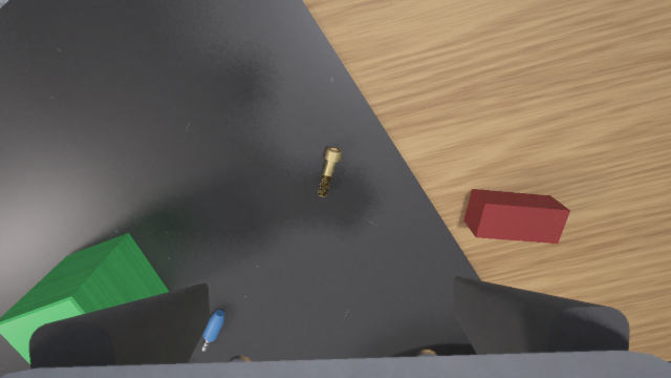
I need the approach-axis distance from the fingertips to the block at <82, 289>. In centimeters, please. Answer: 6.3cm forward.
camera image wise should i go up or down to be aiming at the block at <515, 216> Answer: Up, in the image.
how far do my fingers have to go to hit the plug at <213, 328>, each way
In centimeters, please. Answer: The fingertips need to go 8.1cm to the left, 7.2cm down and 12.9cm forward.
